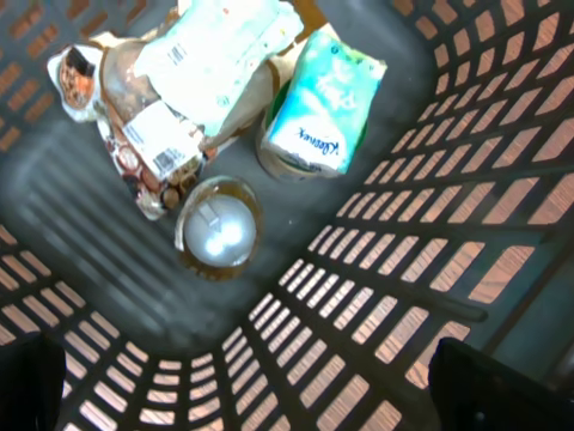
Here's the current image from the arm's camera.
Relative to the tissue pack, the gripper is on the left.
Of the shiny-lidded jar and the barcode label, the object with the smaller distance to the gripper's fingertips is the shiny-lidded jar.
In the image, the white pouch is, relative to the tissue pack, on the left.
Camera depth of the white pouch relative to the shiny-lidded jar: farther.
